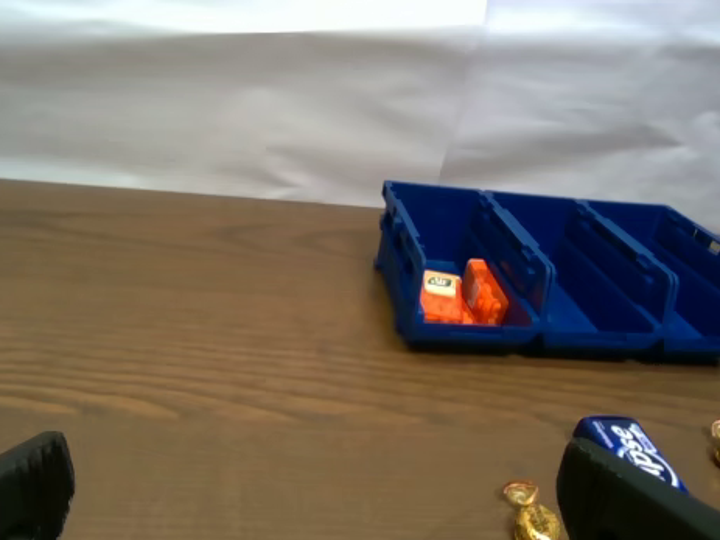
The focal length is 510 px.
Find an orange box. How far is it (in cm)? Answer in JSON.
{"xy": [487, 301], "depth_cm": 39.1}
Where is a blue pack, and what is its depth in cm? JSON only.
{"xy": [615, 433], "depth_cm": 30.8}
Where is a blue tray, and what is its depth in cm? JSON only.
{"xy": [624, 282], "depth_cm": 41.6}
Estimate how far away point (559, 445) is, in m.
0.327
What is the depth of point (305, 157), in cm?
57.7
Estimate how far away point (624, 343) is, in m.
0.388
